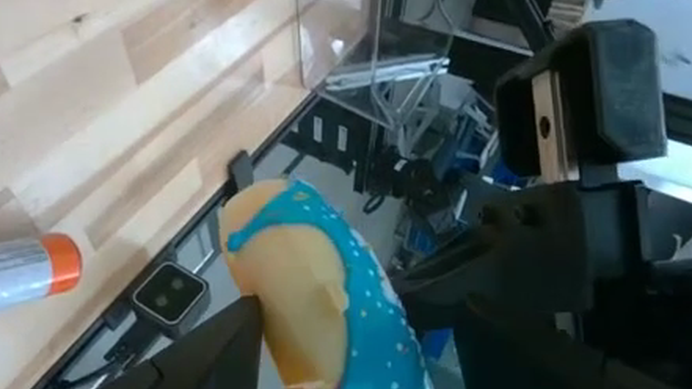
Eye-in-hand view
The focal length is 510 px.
<question>Quick one: depth of point column 358, row 149? (in inches) Reply in plain English.</question>
<answer>That's 31.5 inches.</answer>
<question>Quick one: depth of the doughnut at column 331, row 349? (in inches) Reply in plain English.</question>
<answer>That's 4.0 inches.</answer>
<question>Quick one: depth of point column 171, row 179? (in inches) Reply in plain English.</question>
<answer>That's 15.3 inches.</answer>
<question>Quick one: depth of point column 127, row 283? (in inches) Reply in plain English.</question>
<answer>That's 15.0 inches.</answer>
<question>Quick one: depth of the plain yellow underside at column 302, row 305? (in inches) Reply in plain English.</question>
<answer>That's 4.1 inches.</answer>
<question>Quick one: depth of point column 146, row 283? (in inches) Reply in plain English.</question>
<answer>That's 15.0 inches.</answer>
<question>Is point column 101, row 82 nearer the camera than point column 173, row 287, or is it the reverse? Reply in plain English.</question>
<answer>Point column 101, row 82 is closest.</answer>
